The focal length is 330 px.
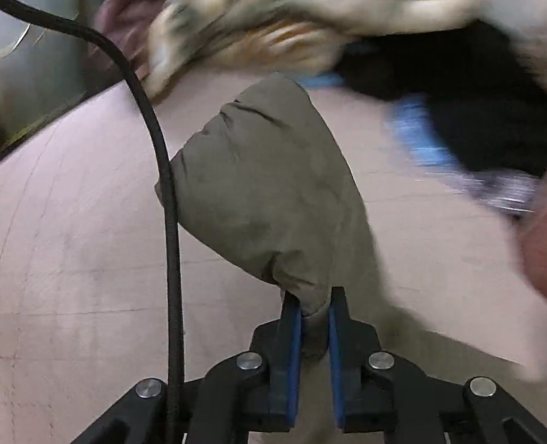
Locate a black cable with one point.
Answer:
(169,197)

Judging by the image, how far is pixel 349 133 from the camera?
0.354 meters

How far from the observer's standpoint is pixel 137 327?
215 millimetres

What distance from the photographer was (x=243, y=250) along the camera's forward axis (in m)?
0.103

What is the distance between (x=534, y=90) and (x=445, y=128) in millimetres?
162

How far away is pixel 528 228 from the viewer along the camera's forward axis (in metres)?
0.344

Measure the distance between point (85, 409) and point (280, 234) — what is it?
0.645 ft

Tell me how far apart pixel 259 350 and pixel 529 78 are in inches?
18.16

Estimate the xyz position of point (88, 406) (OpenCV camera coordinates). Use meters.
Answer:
(-0.132, 0.126, 0.173)

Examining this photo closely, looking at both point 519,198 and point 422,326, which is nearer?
point 422,326

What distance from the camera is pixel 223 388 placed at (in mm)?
69

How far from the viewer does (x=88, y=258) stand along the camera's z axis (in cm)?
23.4

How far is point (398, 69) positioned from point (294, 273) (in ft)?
1.278

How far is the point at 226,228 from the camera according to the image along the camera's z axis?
0.101 meters

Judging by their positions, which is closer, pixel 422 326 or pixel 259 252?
pixel 259 252

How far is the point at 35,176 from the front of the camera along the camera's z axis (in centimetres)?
26.2

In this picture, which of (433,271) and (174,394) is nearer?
(174,394)

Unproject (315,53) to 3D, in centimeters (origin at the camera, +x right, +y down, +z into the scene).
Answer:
(4.4, -19.6, 34.4)

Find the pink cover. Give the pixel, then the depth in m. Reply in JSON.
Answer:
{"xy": [52, 260], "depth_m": 0.224}
